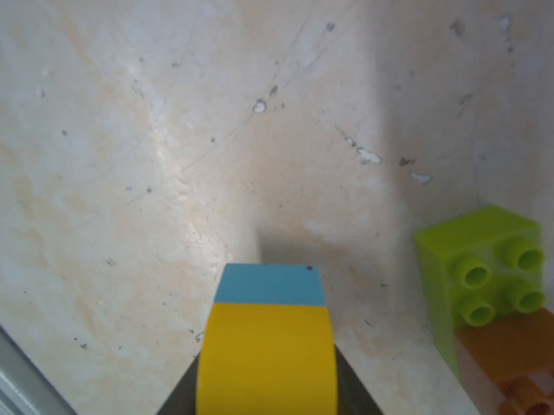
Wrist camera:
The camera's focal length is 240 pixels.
Would sliding the yellow brick at [266, 361] rightward in the image start closing the horizontal gap to the long lime-green brick at [469, 236]? yes
If this shot were displayed mirrored, like a selfie preview, is the long lime-green brick at [469, 236] on the left or right of the blue brick at [269, 286]? left
If the blue brick at [269, 286] were packed so it is in the same image column as the brown brick at [530, 342], would that mean pushing it right? yes
